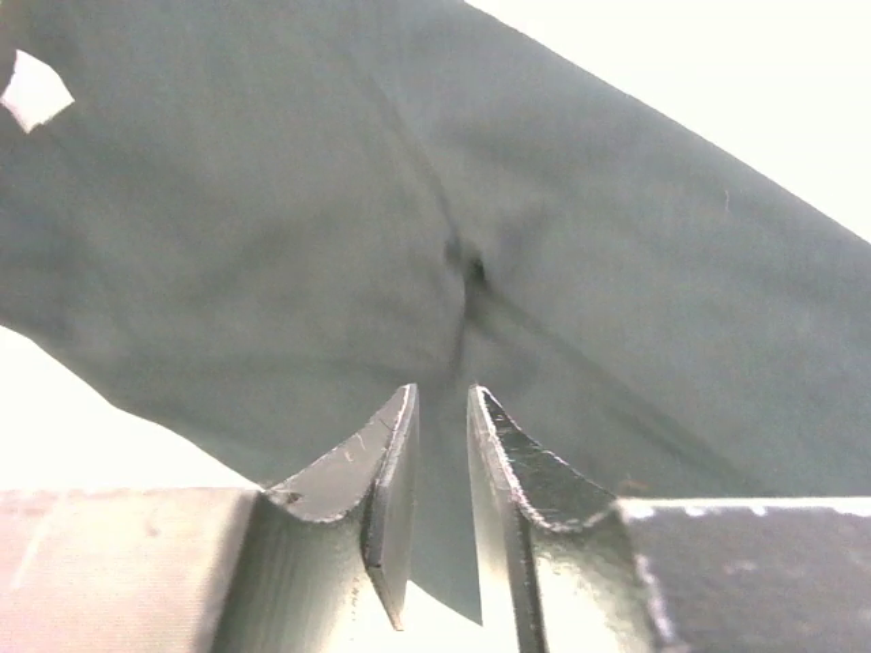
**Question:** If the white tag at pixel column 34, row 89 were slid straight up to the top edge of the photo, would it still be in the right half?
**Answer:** No

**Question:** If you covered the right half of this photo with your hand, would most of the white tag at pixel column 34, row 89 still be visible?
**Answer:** Yes

